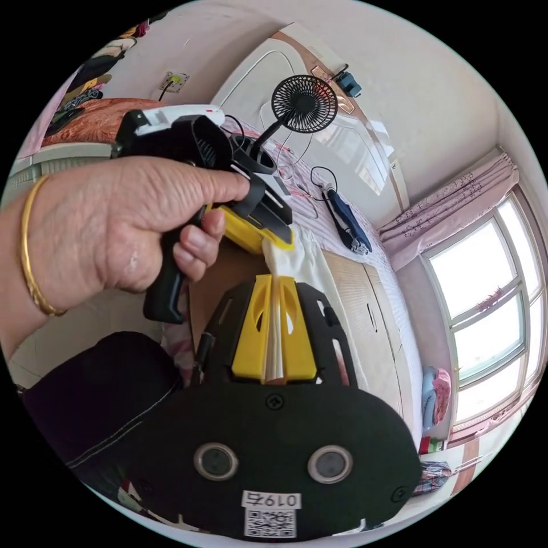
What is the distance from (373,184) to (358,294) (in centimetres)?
146.4

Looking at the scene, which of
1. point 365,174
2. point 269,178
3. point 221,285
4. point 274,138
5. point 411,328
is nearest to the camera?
point 221,285

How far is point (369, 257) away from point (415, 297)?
180.9 centimetres

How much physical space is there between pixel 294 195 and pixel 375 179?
4.372 ft

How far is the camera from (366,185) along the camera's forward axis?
1.371 meters

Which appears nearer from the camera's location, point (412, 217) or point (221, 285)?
point (221, 285)

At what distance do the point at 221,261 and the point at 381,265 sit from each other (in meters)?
1.811

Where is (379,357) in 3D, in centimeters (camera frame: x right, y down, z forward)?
(50.8, 36.9, 61.5)

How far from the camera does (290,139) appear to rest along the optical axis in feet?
2.649

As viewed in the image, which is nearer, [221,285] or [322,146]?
[221,285]

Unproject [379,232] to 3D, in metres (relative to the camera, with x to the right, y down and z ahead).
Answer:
(1.829, -0.812, 2.336)

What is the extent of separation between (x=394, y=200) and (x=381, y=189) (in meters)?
0.484

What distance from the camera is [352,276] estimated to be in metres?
0.733

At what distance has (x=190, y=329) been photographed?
21.4 centimetres

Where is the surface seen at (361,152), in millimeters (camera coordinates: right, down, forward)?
(754, -1072, 983)

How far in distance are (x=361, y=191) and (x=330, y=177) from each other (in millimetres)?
529

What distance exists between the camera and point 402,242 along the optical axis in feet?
6.863

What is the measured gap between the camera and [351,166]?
111.7 centimetres

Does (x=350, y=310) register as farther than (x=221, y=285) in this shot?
Yes

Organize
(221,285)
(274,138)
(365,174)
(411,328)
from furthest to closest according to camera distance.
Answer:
(411,328)
(365,174)
(274,138)
(221,285)

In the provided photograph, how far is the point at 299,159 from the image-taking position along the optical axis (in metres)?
0.936

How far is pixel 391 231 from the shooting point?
2.187 metres

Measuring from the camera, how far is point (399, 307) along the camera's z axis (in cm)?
156.1
